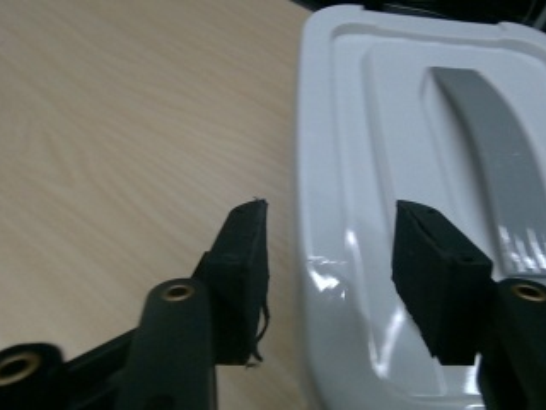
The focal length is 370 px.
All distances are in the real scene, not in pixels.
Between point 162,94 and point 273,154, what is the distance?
0.129m

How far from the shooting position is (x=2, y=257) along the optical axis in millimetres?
264

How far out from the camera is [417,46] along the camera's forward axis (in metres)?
0.235

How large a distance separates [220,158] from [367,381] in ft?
0.833

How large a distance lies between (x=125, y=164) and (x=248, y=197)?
106 mm

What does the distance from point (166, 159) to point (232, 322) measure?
0.874 feet

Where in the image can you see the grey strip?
(495,180)

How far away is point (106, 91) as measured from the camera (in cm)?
36.5

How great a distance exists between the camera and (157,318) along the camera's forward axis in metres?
0.062

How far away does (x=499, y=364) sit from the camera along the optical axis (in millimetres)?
65

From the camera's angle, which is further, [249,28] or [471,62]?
[249,28]

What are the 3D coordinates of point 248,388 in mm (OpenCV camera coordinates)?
(-15, 110, 222)

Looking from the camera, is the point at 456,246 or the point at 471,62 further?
the point at 471,62

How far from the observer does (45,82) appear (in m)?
0.366

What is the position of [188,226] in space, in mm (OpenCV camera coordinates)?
(-63, 16, 285)

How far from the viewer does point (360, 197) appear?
0.554ft

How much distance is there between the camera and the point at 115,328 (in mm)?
239

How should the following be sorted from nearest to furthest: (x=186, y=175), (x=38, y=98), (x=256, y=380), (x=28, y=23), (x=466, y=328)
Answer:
1. (x=466, y=328)
2. (x=256, y=380)
3. (x=186, y=175)
4. (x=38, y=98)
5. (x=28, y=23)
